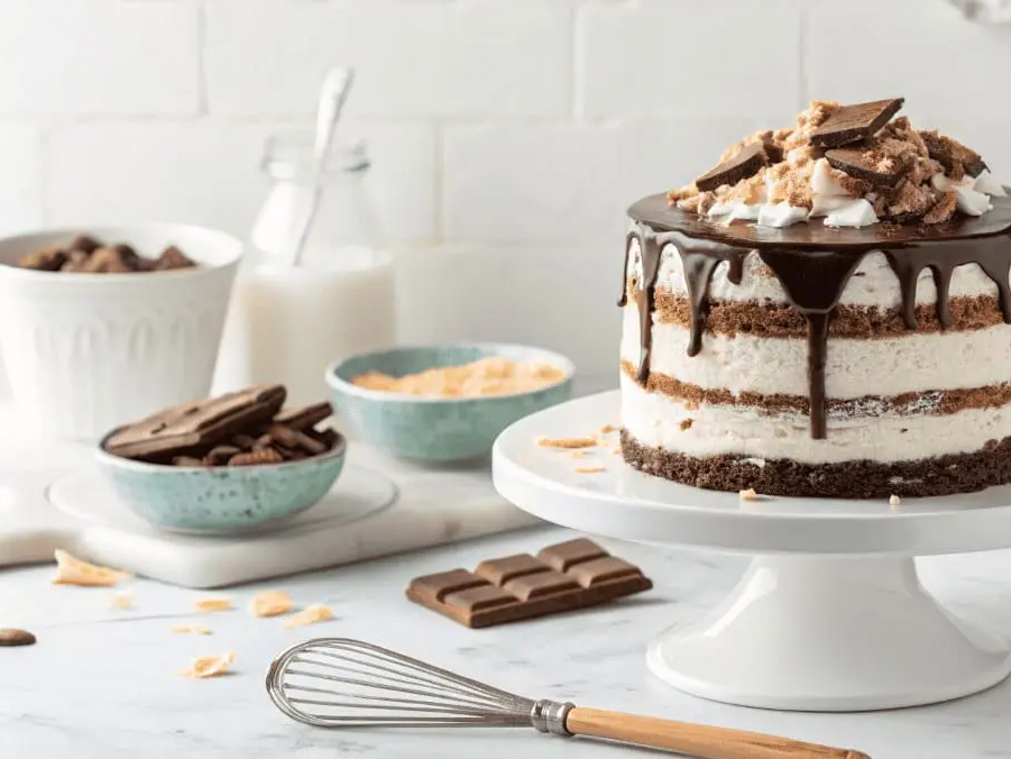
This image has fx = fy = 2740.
Q: Say whether the chocolate bar square located at <529, 584> sits closer to the lens than the glass milk bottle does. Reply YES or NO.
A: YES
Q: I need to know which of the white cake stand and the surface at <920, 44> is farther from the camera.
A: the surface at <920, 44>
Q: Along the viewing direction, how far away is the teal speckled bowl located at <220, 490>?
A: 43.9 inches
Q: From the camera's point of view, is the surface at <600, 651> more than 17 inches away? Reply YES or NO.
A: YES
Q: Depth reading at the surface at <961, 56>?
A: 54.4 inches
Q: Is the camera more than 100 inches away from the surface at <191, 650>? Reply YES or NO.
A: NO
